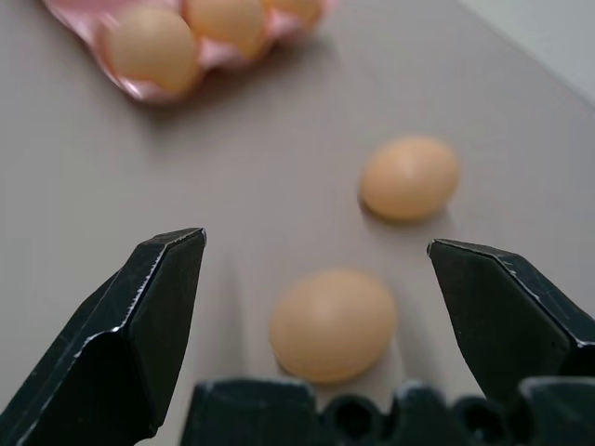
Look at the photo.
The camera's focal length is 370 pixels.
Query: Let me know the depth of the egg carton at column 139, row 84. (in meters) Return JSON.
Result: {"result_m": 0.172}
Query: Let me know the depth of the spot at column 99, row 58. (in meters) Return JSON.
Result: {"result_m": 0.171}
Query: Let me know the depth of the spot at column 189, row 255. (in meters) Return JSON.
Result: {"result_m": 0.087}
